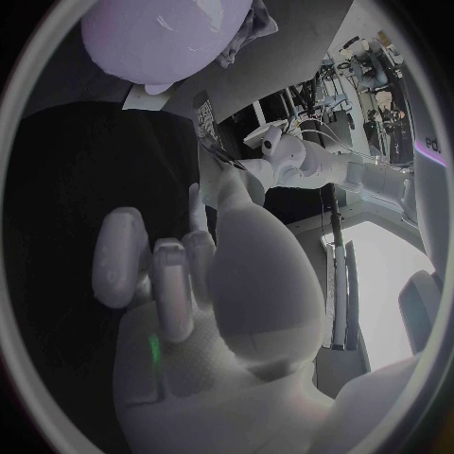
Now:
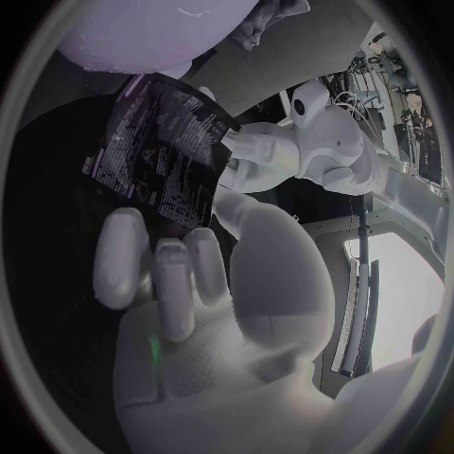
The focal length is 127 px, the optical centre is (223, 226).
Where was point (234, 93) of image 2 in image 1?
[211, 105]
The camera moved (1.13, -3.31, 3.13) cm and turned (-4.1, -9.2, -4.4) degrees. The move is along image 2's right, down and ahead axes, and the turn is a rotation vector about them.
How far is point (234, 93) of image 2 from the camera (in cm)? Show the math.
In image 1: (211, 105)
Lens distortion: small
Without the rotation = (211, 105) rotated by (4.1, 9.2, 4.4) degrees = (242, 86)
Disparity in x = 242 − 234 = 8 px, too small to triangulate
Estimated depth ≈ 36.1 cm
